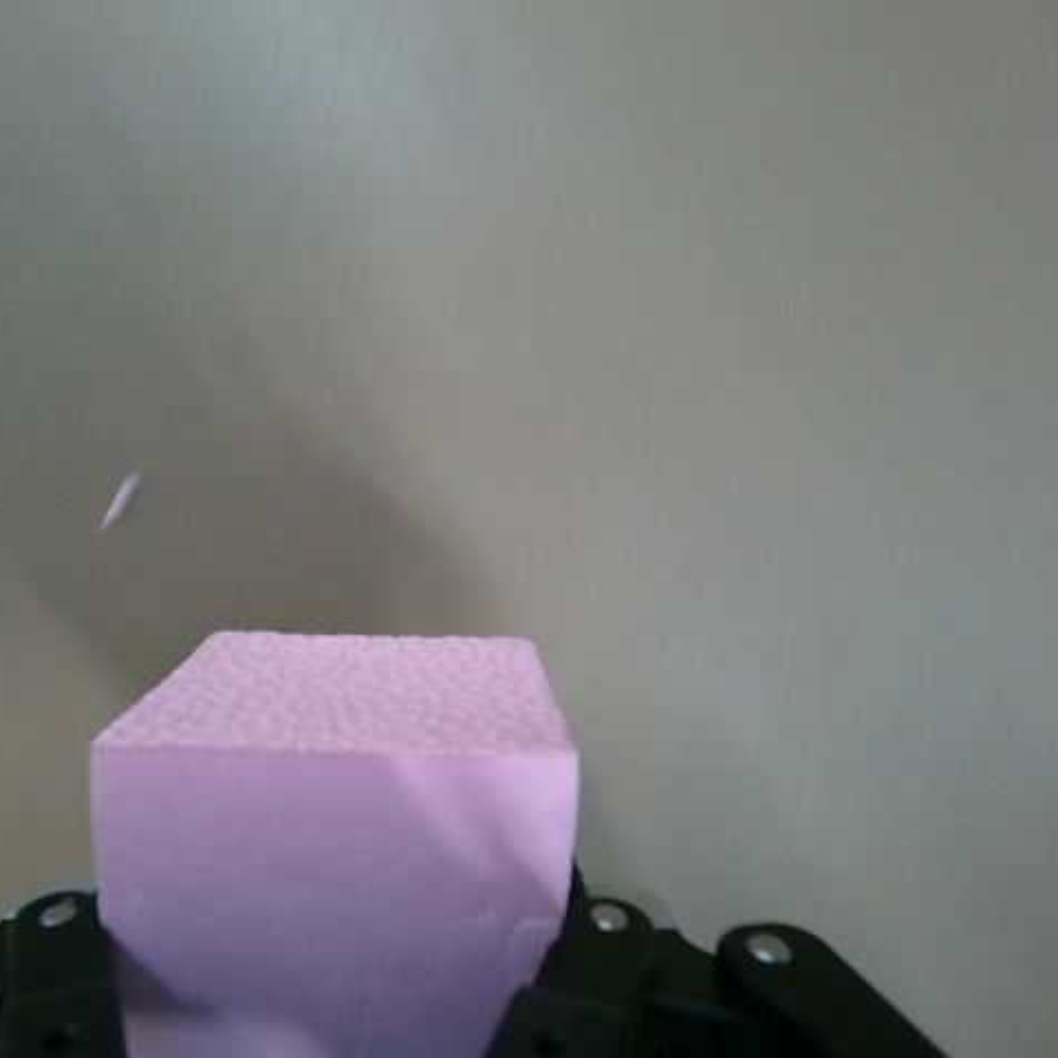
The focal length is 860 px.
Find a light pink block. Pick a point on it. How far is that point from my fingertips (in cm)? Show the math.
Where the fingertips would meet: at (361, 861), depth ≈ 16.4 cm
Light pink block: at (336, 814), depth ≈ 10.1 cm
Forward = object depth − fingertip depth = 10.1 − 16.4 = -6.3 cm
Right of the fingertips ≈ 0.1 cm
Down from the fingertips ≈ -2.9 cm
Distance = √(forward² + right² + down²) = √((-6.3)² + 0.1² + (-2.9)²) = 6.9 cm
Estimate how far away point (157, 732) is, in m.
0.10
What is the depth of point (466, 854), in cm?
10.2
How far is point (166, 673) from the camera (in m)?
0.22
